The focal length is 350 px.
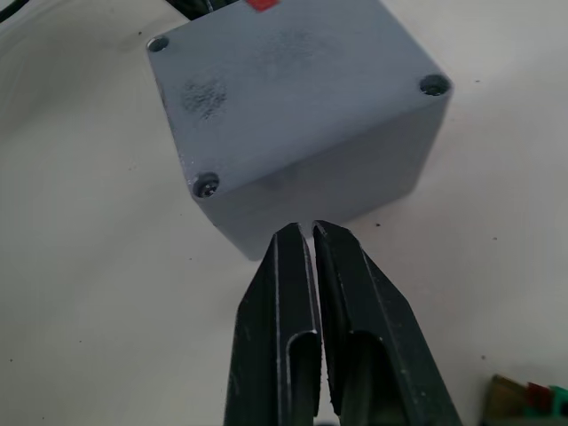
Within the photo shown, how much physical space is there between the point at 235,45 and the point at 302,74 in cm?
2.7

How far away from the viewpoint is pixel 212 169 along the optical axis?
0.311ft

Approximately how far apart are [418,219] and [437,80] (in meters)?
0.060

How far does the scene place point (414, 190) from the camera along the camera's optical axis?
0.466 feet

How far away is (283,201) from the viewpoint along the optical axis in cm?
10.9

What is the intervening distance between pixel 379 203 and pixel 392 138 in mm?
42

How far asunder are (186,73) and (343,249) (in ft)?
0.256

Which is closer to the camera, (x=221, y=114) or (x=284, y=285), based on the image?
(x=284, y=285)

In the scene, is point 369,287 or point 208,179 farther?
point 208,179

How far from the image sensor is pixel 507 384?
0.108 meters

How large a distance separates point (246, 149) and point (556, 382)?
120 millimetres

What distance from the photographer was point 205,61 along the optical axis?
0.372 ft

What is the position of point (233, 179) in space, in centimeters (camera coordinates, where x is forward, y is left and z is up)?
(9.2, 1.3, 0.8)

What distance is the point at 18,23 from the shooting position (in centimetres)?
24.8

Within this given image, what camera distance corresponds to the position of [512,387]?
0.107 metres

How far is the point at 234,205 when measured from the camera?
0.100 metres

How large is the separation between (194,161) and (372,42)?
64 mm

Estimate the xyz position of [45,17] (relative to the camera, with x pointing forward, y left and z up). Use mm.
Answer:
(246, 171, 138)

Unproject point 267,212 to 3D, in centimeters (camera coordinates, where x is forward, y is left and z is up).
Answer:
(11.1, 0.5, -0.1)

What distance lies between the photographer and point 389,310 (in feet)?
0.209
